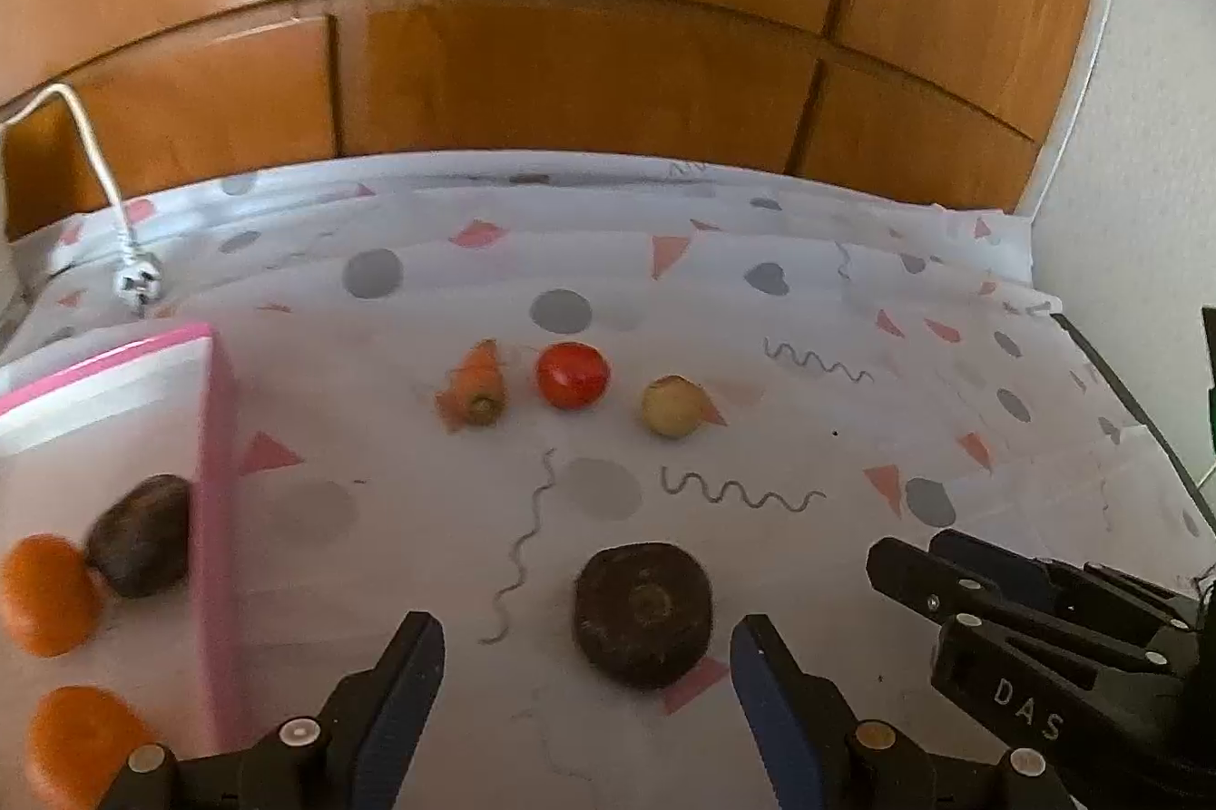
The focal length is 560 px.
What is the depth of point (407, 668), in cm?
9.4
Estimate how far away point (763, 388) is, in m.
0.262
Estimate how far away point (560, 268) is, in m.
0.286
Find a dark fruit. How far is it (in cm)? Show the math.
Pixel: (642, 612)
Edge pixels: (642, 542), (642, 691)
Size in pixels = 691 - 542 = 149 px
True size ≈ 4.4 cm
Distance = focal length × true size / size in pixels = 560 × 4.4 / 149 = 16.5 cm
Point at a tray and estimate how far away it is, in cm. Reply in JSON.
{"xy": [220, 494], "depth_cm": 15.9}
